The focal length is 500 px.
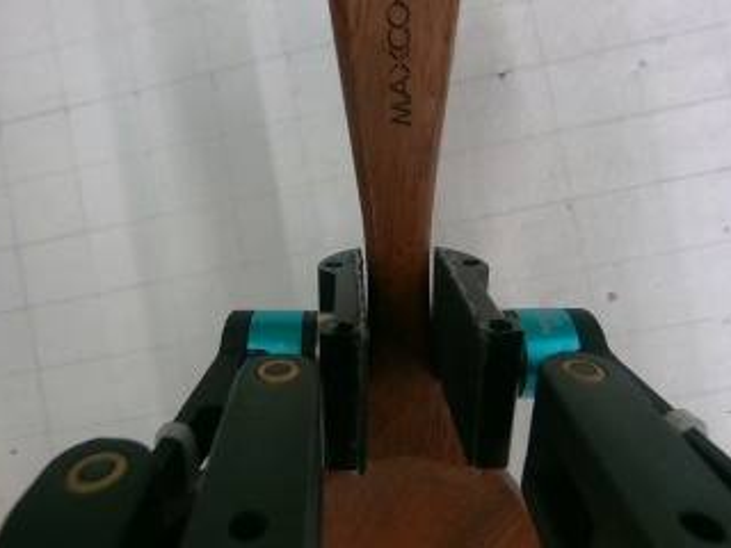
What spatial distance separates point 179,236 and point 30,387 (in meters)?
0.067

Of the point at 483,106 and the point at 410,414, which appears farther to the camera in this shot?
the point at 483,106

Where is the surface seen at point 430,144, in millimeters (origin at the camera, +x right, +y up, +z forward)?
(10, 20, 76)

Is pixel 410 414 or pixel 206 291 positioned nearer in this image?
pixel 410 414

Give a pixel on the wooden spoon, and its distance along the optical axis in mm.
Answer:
(400, 229), 81 mm

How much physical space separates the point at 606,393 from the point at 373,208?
0.139ft

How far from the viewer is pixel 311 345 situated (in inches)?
2.95

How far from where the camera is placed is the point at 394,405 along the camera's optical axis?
0.286ft

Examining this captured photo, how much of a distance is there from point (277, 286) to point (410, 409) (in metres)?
0.070

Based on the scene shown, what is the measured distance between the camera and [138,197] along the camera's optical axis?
0.149 m

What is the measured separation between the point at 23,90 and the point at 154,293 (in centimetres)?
7.8

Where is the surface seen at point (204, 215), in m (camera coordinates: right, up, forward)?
(-0.048, 0.017, 0.147)

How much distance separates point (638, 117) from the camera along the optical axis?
13.9 cm

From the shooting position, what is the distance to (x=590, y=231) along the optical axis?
0.140 m

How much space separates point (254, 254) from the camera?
0.146 metres

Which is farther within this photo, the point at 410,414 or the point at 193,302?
the point at 193,302

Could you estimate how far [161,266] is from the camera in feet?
0.485

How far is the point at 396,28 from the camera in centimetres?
7.1
